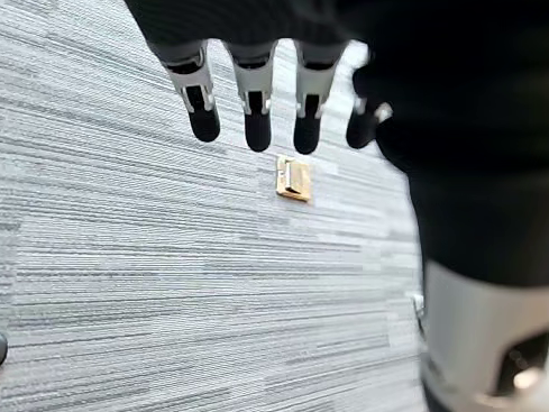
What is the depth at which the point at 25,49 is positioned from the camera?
0.607 meters

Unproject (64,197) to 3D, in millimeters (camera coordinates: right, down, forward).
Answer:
(-328, -14, 597)

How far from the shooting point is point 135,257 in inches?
25.24

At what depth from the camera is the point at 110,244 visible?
622 millimetres

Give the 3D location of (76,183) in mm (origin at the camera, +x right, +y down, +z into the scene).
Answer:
(-316, -37, 609)

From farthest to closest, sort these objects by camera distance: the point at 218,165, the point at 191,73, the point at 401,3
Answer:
the point at 218,165
the point at 191,73
the point at 401,3

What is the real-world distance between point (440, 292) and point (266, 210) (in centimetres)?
75.2

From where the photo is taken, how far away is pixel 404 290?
3.442 ft

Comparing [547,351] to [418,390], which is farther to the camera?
[418,390]

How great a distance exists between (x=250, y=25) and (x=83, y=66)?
0.681 m

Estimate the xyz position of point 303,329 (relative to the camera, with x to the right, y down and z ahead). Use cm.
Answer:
(6.9, 28.7, 81.6)

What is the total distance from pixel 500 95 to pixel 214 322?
0.716 m

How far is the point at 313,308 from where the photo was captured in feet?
2.766

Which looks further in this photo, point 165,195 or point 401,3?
point 165,195

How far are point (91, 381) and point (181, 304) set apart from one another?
0.552 ft

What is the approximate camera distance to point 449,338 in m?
0.065

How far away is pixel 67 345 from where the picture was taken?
0.567 meters

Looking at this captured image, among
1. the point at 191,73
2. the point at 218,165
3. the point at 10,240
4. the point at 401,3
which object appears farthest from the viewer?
the point at 218,165

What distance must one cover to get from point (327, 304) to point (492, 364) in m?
0.840

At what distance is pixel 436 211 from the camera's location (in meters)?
0.057

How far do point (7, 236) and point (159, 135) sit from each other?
0.941ft

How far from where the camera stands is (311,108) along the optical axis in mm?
158

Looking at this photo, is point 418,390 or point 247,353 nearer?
point 247,353
